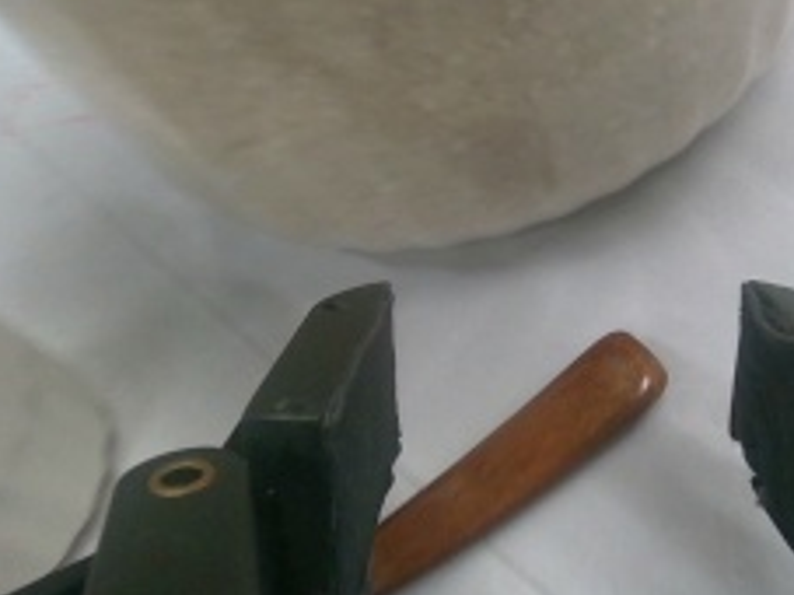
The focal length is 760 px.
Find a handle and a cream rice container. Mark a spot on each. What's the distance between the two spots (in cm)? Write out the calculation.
Handle: at (529, 453), depth: about 13.5 cm
Cream rice container: at (424, 40), depth: about 10.5 cm
Gap in the image plane: about 6.5 cm
Depth gap = 13.5 - 10.5 = 3.0 cm
Straight-line distance = sqrt(gap in the image plane^2 + depth gap^2) = sqrt(6.5^2 + 3.0^2) = 7.2 cm
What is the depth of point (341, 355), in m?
0.084
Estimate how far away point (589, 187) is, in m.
0.143
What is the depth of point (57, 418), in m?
0.148
